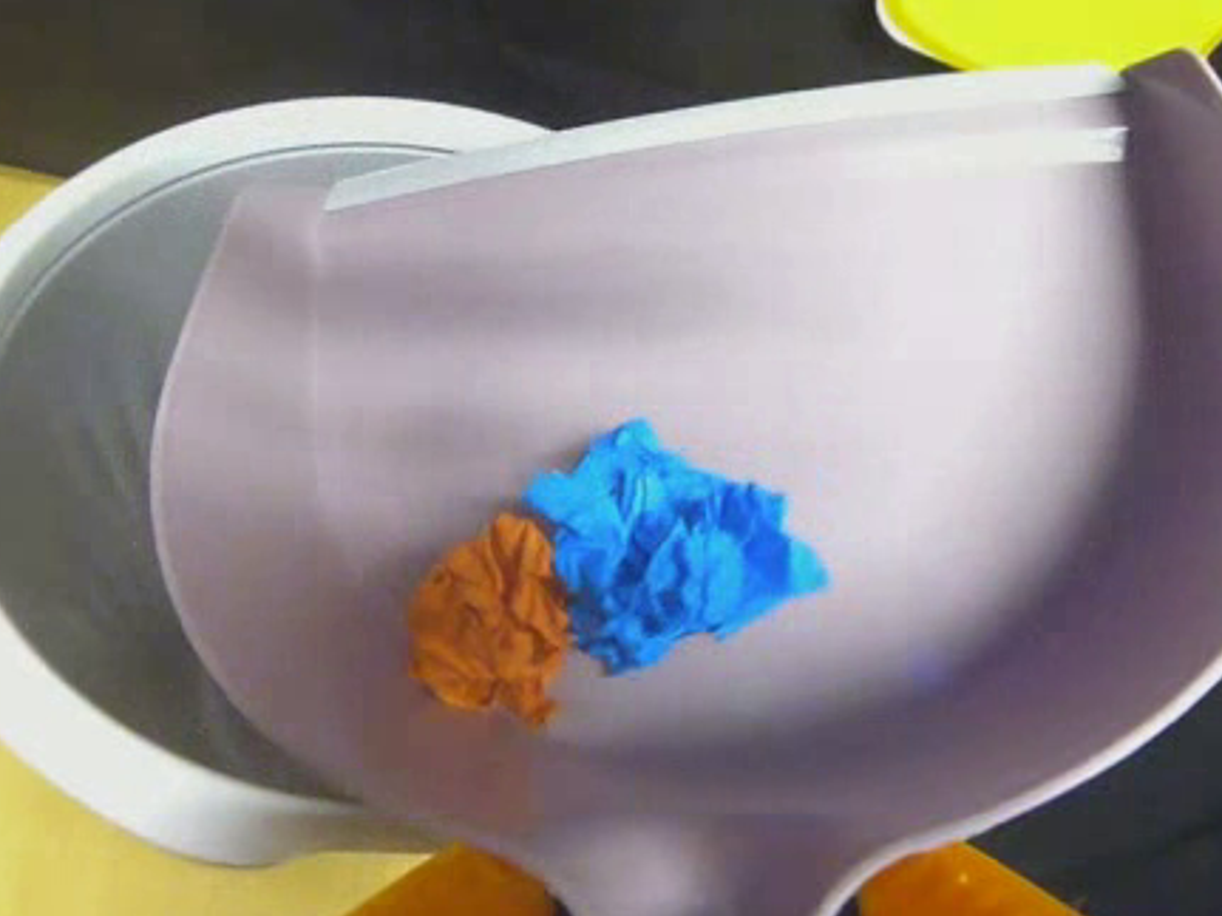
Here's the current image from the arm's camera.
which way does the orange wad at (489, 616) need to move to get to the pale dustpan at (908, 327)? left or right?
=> Right
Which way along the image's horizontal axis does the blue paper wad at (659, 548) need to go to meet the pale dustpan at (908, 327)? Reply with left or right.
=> Right
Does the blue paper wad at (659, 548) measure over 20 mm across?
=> Yes
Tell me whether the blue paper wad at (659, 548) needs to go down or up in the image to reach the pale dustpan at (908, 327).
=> Up
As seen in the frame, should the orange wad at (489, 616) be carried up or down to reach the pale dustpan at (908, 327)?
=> Up
